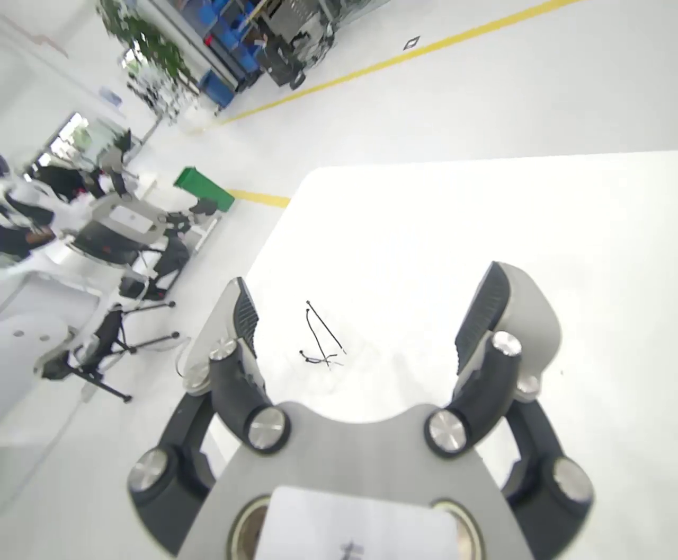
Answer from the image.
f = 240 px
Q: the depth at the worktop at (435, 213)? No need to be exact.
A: about 0.4 meters
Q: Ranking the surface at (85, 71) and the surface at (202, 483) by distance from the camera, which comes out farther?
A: the surface at (85, 71)
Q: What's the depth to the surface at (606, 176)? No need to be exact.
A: about 0.3 meters
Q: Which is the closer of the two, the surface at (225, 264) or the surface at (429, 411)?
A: the surface at (429, 411)
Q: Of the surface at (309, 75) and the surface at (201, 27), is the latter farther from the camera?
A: yes
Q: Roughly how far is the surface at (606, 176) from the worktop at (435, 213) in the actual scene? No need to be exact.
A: about 0.2 meters
